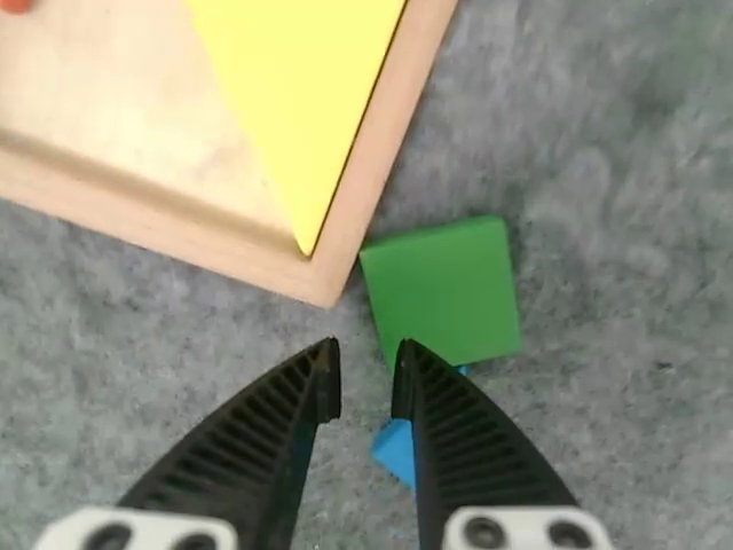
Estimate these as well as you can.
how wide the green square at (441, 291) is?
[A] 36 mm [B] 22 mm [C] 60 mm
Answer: [A]
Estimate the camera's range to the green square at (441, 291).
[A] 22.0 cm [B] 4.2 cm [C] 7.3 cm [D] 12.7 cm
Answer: [D]
